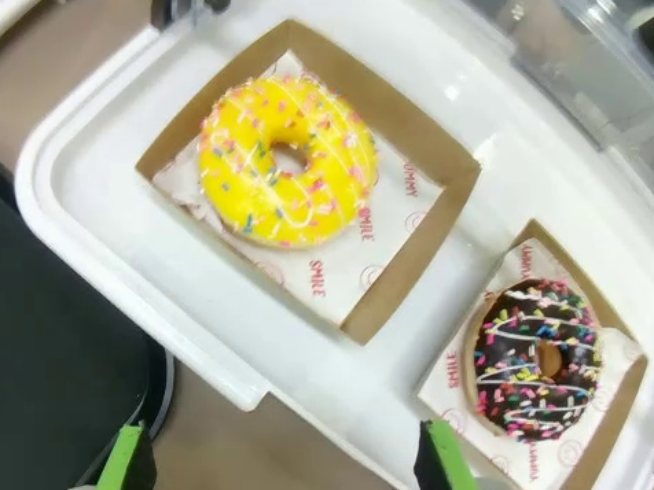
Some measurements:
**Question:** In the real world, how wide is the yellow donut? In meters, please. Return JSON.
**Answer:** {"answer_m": 0.090}

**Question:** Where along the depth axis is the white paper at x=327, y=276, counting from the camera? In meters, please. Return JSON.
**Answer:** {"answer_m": 0.264}

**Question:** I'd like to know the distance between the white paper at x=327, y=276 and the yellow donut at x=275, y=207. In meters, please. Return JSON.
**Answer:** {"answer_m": 0.053}

